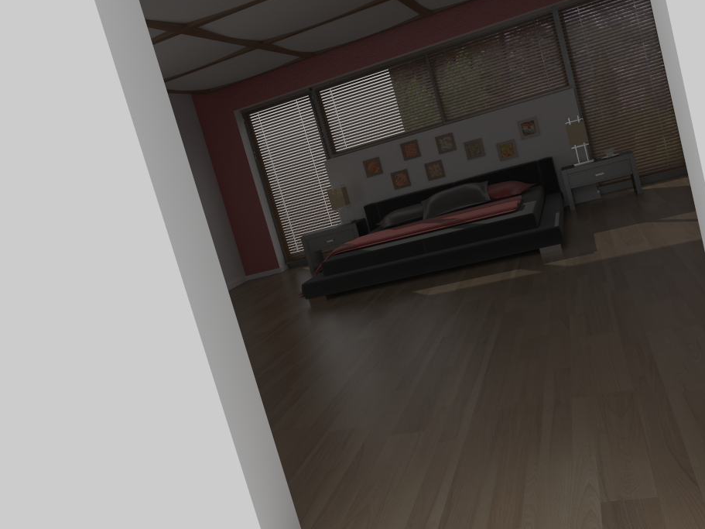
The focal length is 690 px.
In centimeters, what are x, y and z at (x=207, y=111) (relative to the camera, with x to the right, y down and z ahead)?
(-183, -191, 859)

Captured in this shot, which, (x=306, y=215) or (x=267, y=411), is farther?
(x=306, y=215)

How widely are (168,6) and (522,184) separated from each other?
3.99 metres

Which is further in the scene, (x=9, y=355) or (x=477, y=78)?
(x=477, y=78)

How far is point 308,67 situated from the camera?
8.09 metres

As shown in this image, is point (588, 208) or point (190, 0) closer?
point (190, 0)

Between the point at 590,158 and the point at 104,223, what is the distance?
6762 mm

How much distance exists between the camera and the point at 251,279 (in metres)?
8.88

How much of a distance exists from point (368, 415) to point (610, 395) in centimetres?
99

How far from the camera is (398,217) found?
723cm

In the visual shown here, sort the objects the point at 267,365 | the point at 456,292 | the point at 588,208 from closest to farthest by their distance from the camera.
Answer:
the point at 267,365
the point at 456,292
the point at 588,208

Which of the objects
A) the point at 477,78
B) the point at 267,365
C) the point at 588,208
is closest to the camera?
the point at 267,365

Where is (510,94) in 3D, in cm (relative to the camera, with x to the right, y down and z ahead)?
(176, -189, 766)

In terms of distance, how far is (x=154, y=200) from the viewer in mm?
1710

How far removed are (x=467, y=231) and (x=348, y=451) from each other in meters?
3.22

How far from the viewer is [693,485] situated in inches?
70.2

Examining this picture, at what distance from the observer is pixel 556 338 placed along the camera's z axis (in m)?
3.23

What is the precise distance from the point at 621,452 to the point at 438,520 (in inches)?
23.0

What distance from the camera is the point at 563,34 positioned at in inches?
290

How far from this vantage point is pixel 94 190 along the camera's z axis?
1.75 meters

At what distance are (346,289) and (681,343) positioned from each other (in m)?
3.33

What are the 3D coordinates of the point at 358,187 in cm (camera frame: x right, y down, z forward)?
(7, -92, 811)

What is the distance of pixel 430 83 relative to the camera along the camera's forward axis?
7.88 m
